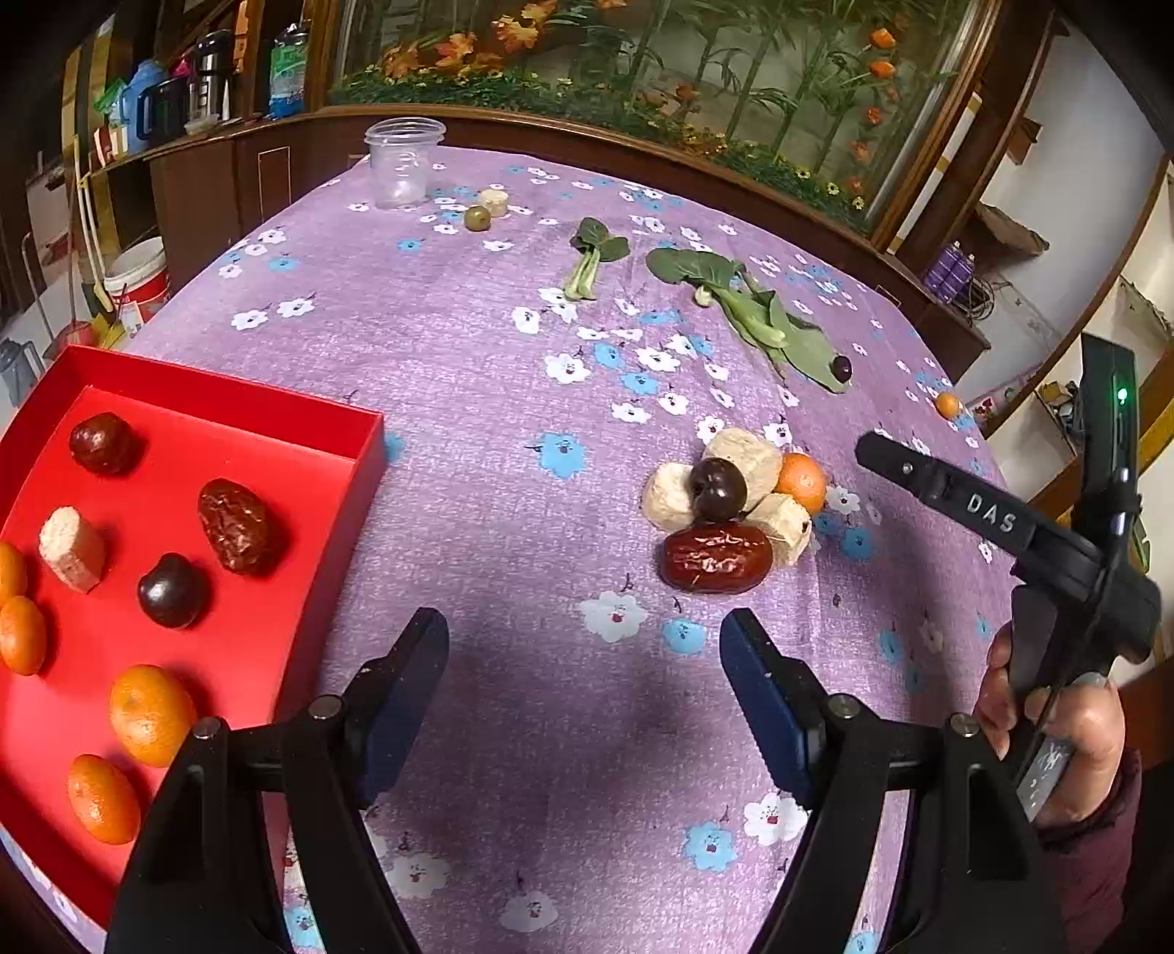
Input: What's the range from the camera to the purple cloth at (585,796)? Report lengths in cm. Answer in JSON.
Output: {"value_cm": 13.2}
Input: Tell me if the big brown date at (719,558) would slide into a 5 centimetres opening without touching the sides. Answer in JSON.
Output: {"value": true}
Input: From the camera, how far is the red tray? Report lengths in cm. Answer in JSON.
Output: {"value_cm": 17.5}
